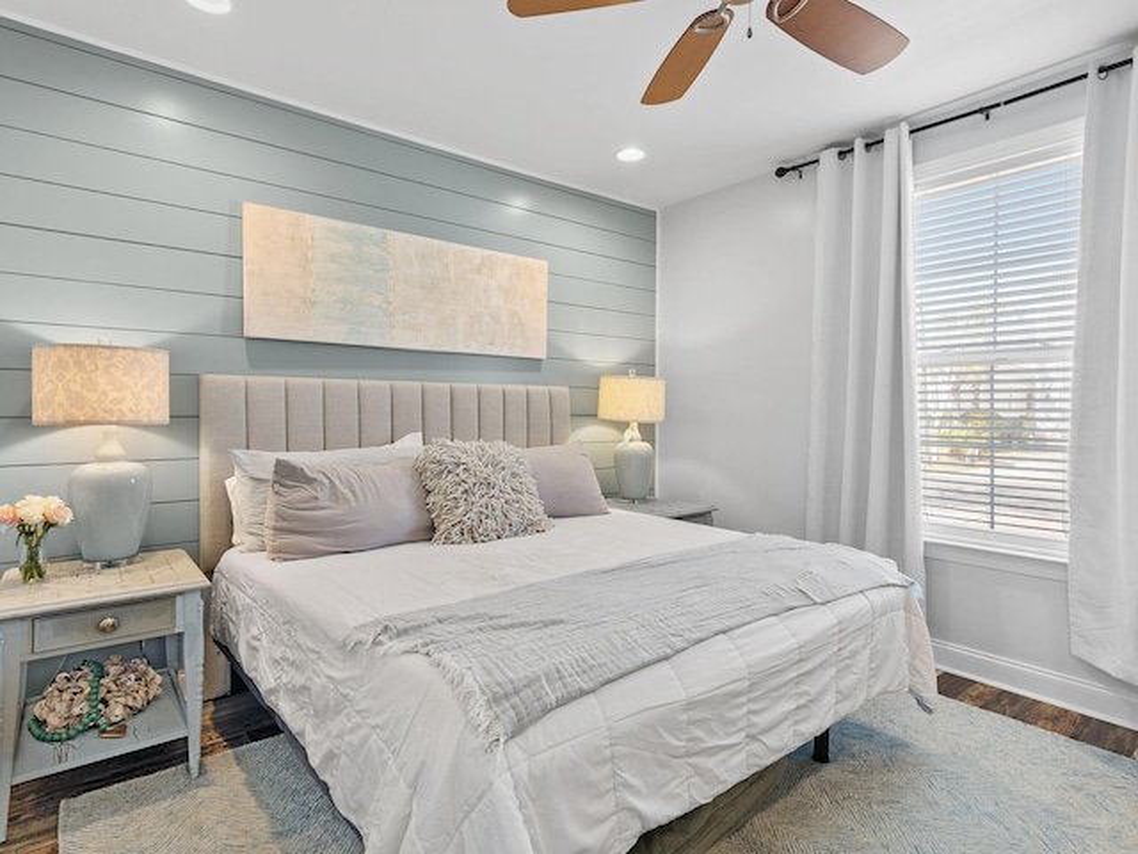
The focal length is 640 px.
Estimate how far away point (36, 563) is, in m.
2.012
